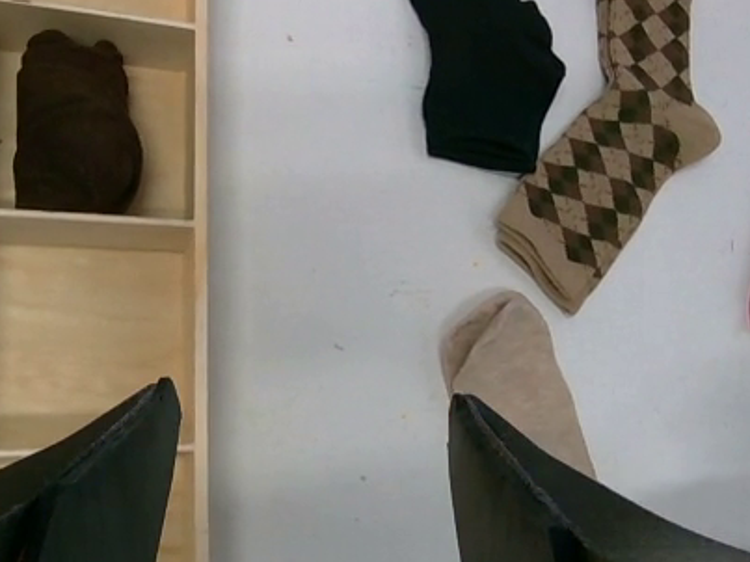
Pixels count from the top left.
- From the wrist camera's view, on which side of the gripper, left or right, could another object sit while sharing the black sock @ (495, 80)'s side?
- right
- Suppose the tan sock @ (499, 356) gets flicked horizontally so it crosses the whole picture before leaving. Does it go right or left?
- left
- Where would the tan sock @ (499, 356) land, bottom or top, once the image is given a quarter-turn clockwise?
- bottom
